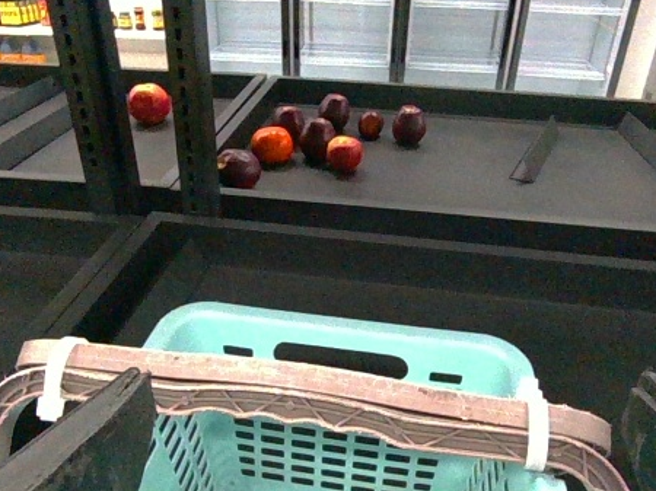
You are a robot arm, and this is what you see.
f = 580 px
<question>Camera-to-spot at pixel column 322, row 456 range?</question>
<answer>0.51 meters.</answer>
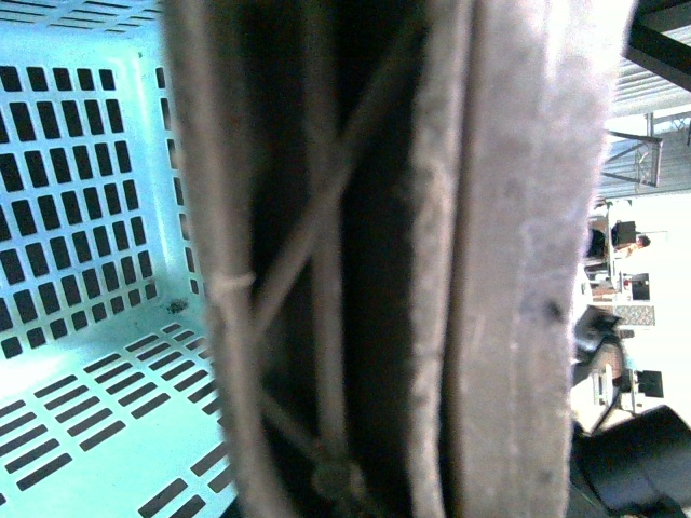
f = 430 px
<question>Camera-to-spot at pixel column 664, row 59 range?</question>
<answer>0.54 meters.</answer>
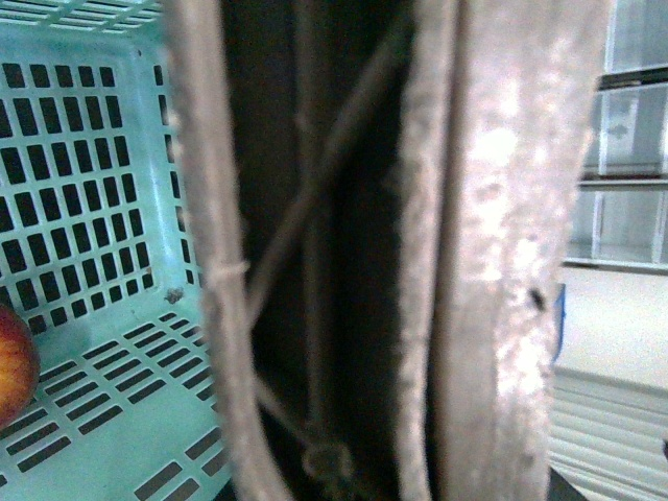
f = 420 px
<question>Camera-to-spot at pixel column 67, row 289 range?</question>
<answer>0.13 meters.</answer>
